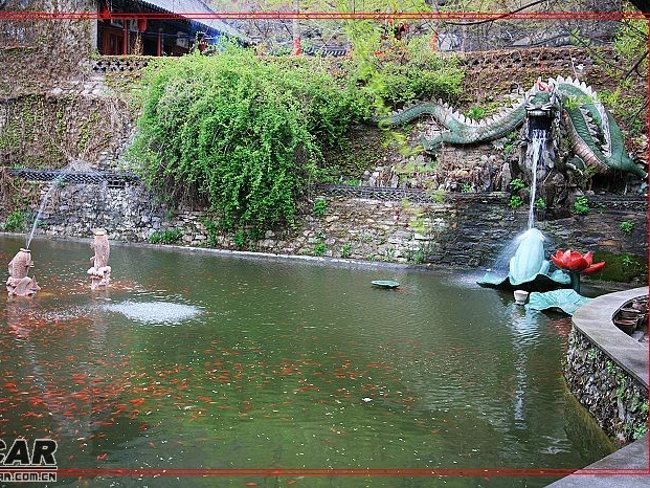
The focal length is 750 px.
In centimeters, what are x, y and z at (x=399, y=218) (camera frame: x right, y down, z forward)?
(172, -59, 1738)

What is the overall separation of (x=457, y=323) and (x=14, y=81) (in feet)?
61.7

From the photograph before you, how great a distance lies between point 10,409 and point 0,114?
65.2 ft

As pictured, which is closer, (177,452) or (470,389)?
(177,452)

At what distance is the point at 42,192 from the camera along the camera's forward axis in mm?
21320

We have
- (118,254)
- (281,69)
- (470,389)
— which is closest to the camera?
(470,389)

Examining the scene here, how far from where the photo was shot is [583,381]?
7.13 meters

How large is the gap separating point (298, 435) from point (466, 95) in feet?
55.6

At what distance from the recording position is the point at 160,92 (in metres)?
19.3

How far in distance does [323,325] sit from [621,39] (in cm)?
896

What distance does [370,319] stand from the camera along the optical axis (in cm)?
1058

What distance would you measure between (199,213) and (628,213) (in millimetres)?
10126

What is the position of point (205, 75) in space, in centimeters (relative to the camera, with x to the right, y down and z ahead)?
(-300, -422, 1882)

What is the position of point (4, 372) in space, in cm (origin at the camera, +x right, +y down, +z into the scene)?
(-314, 126, 731)

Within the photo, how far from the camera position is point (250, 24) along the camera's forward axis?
34036 mm

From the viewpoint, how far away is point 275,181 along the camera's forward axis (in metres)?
17.8

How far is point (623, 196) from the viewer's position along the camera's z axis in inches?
617

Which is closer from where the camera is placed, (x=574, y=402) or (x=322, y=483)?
(x=322, y=483)

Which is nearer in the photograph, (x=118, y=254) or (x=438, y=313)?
(x=438, y=313)

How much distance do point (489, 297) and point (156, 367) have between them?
6791 mm

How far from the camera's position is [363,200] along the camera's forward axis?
706 inches

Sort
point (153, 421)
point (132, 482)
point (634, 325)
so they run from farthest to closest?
point (634, 325) → point (153, 421) → point (132, 482)

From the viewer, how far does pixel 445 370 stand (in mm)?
8167
